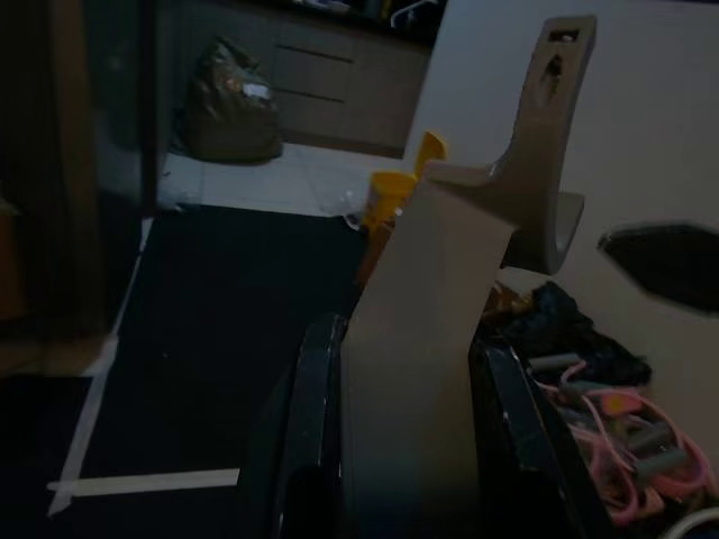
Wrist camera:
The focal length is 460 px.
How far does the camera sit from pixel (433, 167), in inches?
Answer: 4.1 in.
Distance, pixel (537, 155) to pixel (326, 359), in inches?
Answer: 2.1 in.
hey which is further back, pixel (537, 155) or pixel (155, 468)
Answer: Pixel (155, 468).
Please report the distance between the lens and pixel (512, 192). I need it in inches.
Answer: 3.5 in.
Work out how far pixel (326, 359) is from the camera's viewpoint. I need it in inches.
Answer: 3.2 in.
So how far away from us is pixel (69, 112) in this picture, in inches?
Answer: 33.2 in.
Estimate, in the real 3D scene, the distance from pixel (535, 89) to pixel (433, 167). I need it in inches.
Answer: 1.1 in.
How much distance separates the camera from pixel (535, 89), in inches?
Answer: 3.3 in.
